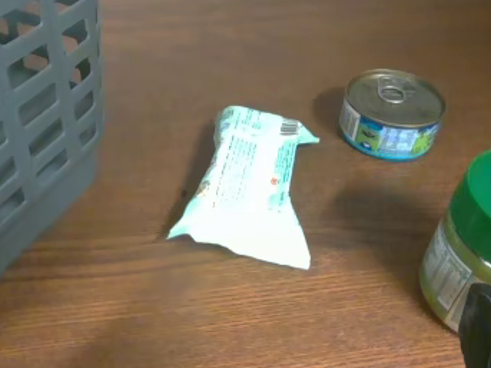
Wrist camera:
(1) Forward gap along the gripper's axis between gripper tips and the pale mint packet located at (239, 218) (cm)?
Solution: around 15.5cm
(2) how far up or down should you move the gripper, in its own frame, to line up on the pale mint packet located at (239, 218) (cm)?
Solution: down: 8.4cm
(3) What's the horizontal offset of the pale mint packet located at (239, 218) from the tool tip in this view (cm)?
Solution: right: 0.6cm
